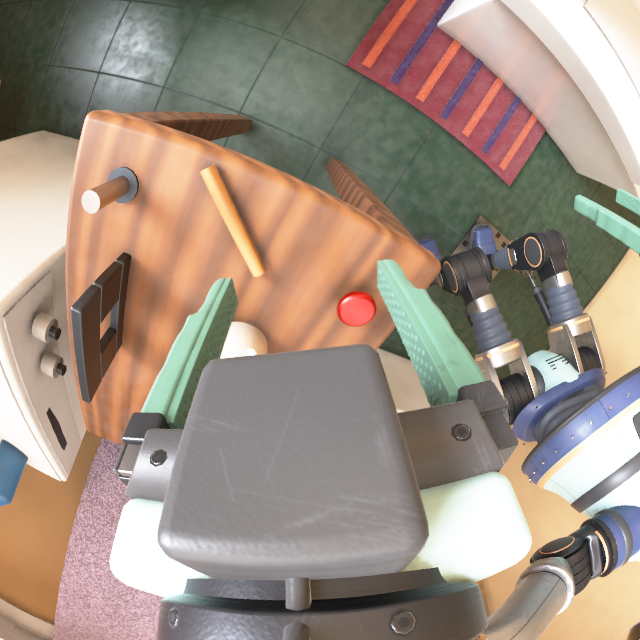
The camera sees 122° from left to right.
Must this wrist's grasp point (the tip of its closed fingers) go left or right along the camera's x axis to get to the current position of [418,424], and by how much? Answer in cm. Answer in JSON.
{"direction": "right", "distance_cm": 2.9}

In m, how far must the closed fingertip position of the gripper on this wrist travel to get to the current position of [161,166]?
0.18

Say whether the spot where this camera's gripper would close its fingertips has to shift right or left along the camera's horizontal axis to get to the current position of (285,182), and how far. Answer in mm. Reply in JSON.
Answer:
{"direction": "left", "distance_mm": 22}

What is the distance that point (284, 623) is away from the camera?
0.02 m

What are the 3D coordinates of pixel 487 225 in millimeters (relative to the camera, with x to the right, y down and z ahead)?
(683, -386, 1059)

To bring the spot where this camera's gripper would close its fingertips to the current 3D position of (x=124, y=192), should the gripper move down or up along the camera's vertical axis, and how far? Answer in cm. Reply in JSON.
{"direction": "up", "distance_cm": 9.2}

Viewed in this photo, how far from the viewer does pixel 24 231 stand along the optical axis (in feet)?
1.14

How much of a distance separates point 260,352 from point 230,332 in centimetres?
3.8

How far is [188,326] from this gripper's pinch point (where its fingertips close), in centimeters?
7.1

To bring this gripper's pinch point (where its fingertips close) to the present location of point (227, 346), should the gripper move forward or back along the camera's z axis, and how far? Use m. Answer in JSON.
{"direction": "forward", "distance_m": 0.119}

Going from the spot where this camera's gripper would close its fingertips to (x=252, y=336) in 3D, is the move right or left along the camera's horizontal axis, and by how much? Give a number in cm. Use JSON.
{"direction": "left", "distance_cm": 6.3}

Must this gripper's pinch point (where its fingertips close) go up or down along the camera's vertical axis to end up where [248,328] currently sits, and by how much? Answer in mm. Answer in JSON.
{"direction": "down", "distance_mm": 31}

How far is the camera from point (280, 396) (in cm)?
4.2

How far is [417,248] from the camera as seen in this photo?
29.0 cm

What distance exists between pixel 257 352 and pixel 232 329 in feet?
0.12

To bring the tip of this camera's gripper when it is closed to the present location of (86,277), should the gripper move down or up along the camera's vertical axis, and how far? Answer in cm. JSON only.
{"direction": "up", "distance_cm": 2.7}

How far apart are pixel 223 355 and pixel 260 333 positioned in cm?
6.1

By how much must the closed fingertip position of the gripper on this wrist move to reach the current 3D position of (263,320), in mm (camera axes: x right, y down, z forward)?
(-54, 22, 158)

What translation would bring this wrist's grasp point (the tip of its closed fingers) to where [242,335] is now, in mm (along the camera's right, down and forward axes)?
(-72, 38, 136)

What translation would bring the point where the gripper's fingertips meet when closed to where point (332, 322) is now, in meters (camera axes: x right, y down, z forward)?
(0.022, 0.024, 0.165)
